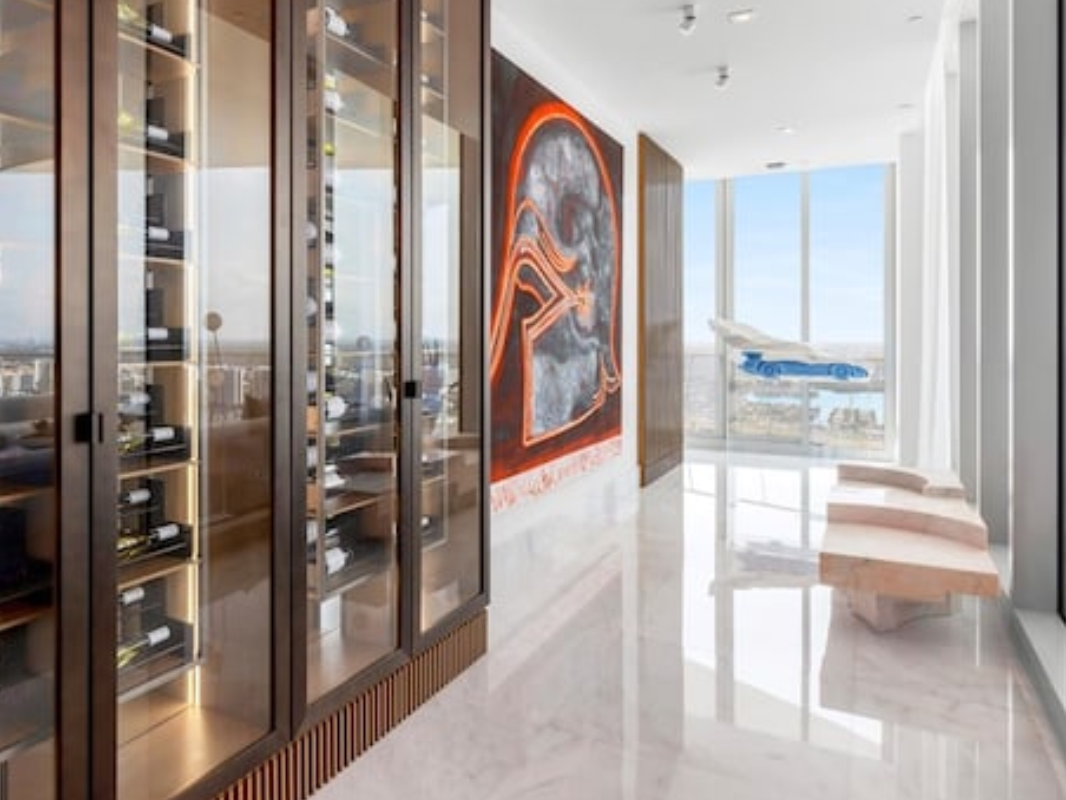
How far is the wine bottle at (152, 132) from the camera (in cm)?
202.1
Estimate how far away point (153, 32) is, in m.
2.014
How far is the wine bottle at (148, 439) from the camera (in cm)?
201.0
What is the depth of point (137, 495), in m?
1.997
